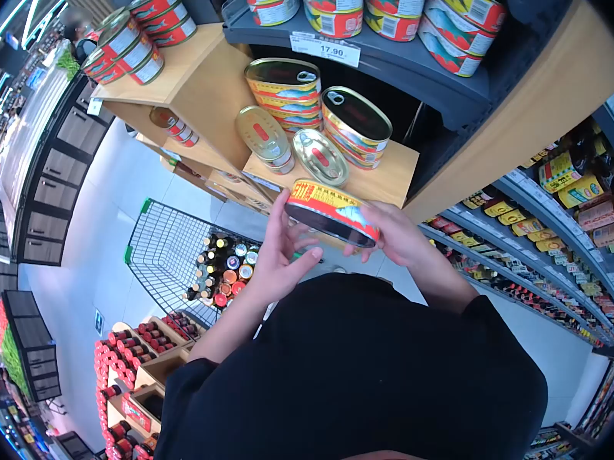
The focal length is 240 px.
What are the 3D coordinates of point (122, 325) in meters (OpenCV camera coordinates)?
(-1.073, 0.569, 0.983)

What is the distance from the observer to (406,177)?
468mm

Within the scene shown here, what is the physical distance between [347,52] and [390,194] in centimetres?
30.1

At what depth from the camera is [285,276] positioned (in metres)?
0.301

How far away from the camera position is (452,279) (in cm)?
31.4

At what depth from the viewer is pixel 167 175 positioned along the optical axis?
2010 mm

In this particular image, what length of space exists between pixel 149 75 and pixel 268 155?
276 millimetres

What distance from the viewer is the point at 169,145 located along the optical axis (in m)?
0.659

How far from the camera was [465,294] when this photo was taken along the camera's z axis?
0.321 metres

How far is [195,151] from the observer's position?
0.639m

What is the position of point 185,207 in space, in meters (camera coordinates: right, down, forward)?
(-1.012, -0.184, 1.786)

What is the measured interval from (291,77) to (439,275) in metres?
0.408

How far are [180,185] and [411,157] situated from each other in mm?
1994

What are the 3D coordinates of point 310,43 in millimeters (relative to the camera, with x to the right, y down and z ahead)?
(6, -254, 249)

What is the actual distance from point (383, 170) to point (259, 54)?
1.208 feet

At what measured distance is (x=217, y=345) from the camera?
32.9 centimetres

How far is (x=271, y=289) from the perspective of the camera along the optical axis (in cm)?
30.6

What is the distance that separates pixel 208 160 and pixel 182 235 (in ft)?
2.474
